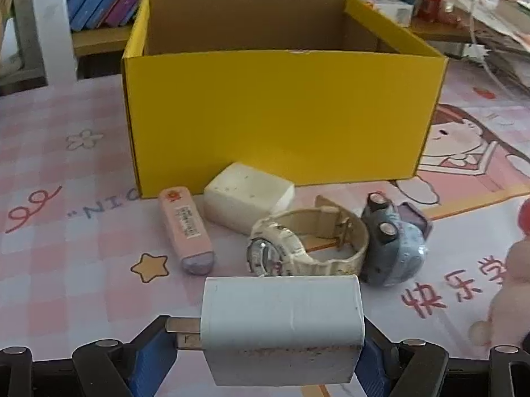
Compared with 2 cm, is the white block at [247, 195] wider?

Yes

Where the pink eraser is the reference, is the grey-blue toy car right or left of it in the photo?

Right

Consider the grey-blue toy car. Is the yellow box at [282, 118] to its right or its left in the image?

Left

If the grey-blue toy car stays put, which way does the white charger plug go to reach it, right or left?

Right

